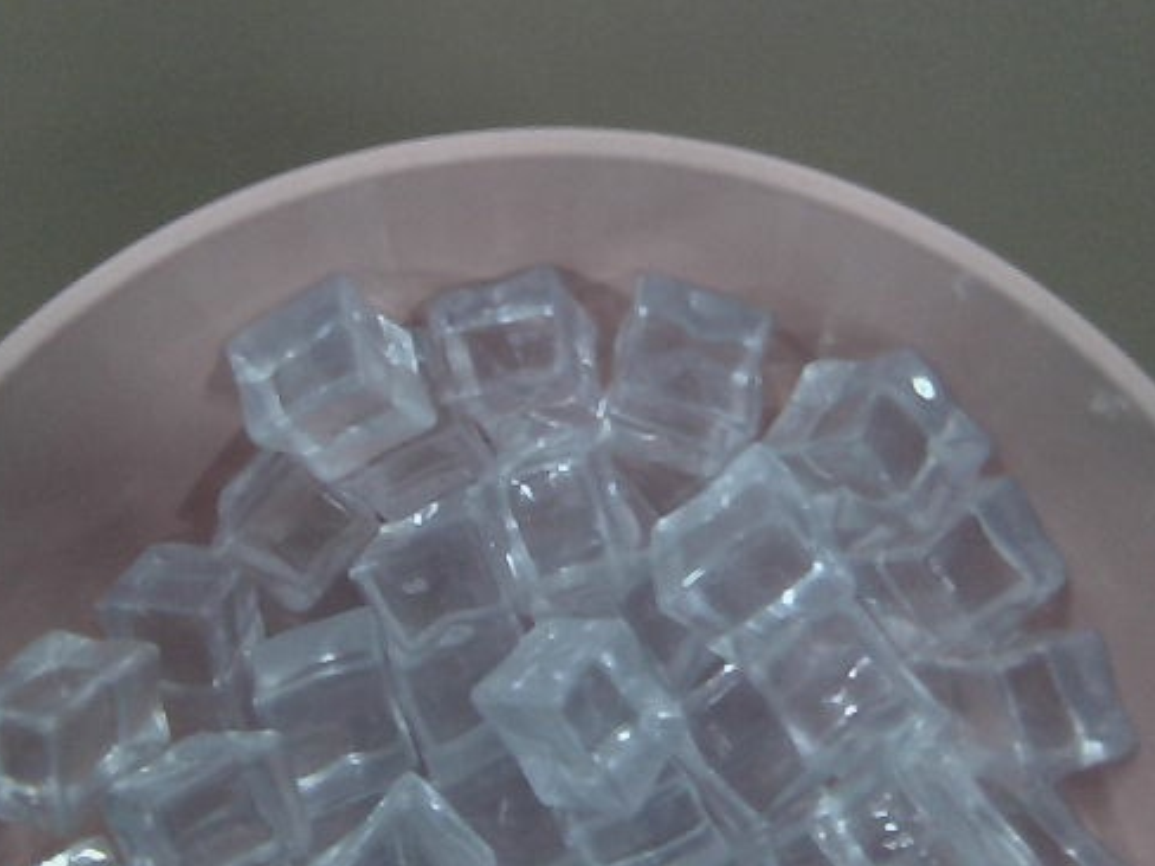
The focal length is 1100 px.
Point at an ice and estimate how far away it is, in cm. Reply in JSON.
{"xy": [65, 718], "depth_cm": 16.3}
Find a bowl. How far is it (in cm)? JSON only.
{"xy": [79, 448], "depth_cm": 15.6}
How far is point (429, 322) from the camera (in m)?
0.176
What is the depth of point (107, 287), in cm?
13.5
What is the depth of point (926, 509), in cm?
16.8
